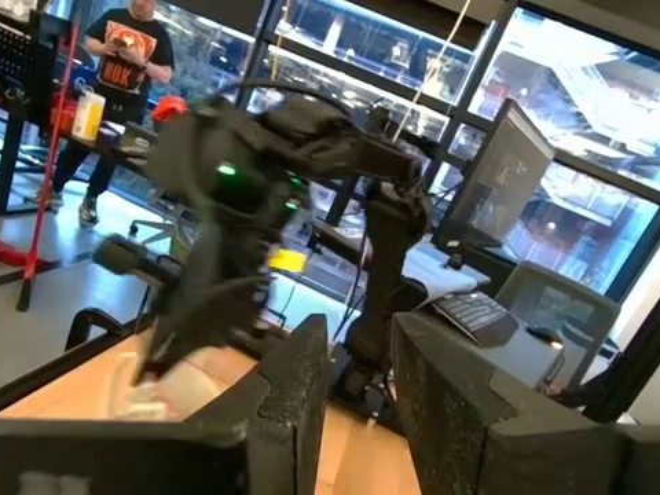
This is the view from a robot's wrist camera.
Need depth of the surface at (624, 413) from the camera. Use mm. Return JSON.

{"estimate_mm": 698}

Calculate the distance from the surface at (134, 290) to the surface at (624, 413). Use mm. Return JSON.

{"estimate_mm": 2614}

Please determine whether the surface at (396, 175) is closer to the camera than the surface at (134, 290). Return JSON.

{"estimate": true}

Where along the depth axis is the surface at (33, 149), counting from the camera, in mm? Return JSON.

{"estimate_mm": 3182}

Guess how far the surface at (244, 393) is from the lens. Use mm. Return JSON.

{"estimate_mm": 66}

Tell me the distance between the surface at (191, 154) and the surface at (244, 393). Use mm. Return JSON.

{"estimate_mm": 264}

